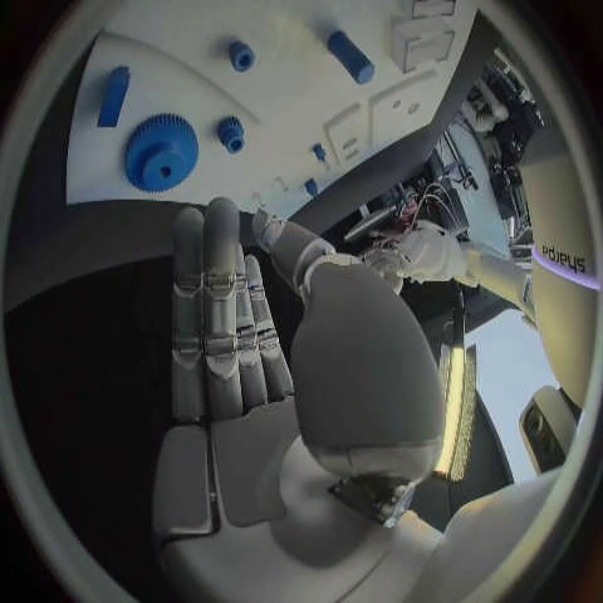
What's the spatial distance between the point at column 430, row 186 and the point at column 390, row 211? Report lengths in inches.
39.6 in

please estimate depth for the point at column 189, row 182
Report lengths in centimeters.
14.3 cm

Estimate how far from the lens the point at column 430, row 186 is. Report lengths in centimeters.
47.4 cm

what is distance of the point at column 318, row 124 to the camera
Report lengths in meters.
0.161 m

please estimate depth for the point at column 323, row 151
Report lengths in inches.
7.9 in

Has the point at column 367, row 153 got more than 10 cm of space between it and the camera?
Yes

